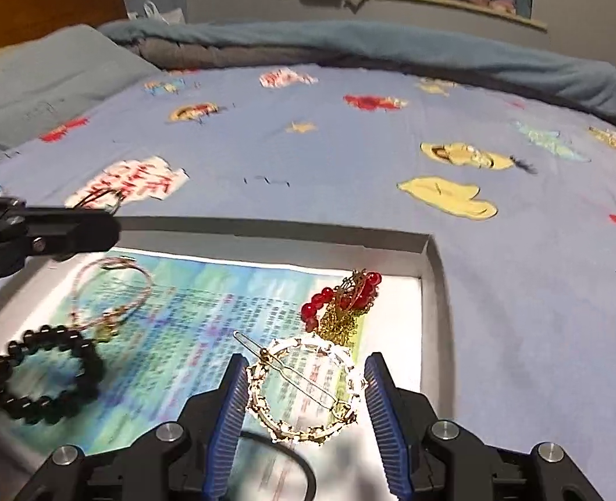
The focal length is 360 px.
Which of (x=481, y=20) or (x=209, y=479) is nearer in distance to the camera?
(x=209, y=479)

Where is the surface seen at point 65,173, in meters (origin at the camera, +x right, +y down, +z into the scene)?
(-0.358, -0.122, 0.435)

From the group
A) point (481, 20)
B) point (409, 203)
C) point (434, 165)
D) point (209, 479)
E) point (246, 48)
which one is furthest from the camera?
point (481, 20)

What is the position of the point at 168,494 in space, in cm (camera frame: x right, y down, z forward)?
(-2.9, 4.9, 5.6)

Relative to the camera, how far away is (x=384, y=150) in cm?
42.8

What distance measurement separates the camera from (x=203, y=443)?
7.2 centimetres

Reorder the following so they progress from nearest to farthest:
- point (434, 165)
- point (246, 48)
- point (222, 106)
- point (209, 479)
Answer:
point (209, 479), point (434, 165), point (222, 106), point (246, 48)

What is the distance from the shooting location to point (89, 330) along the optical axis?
0.204m

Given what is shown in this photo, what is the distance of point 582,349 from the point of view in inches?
6.69

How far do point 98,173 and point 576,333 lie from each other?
0.545 meters

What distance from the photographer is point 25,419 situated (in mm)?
141

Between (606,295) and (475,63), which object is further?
(475,63)

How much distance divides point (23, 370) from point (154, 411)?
113 millimetres

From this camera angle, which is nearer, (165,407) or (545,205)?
(165,407)

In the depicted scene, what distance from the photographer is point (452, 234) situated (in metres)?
0.274

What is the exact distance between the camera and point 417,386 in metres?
0.162

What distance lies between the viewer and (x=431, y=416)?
0.082 metres

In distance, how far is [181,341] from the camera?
0.646ft

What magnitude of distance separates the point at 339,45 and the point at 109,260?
0.946m

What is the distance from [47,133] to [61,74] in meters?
0.330

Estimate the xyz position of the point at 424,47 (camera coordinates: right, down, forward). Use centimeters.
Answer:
(33.9, -60.2, 89.2)

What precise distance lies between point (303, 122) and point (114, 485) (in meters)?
0.537

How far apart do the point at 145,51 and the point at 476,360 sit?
4.395 feet
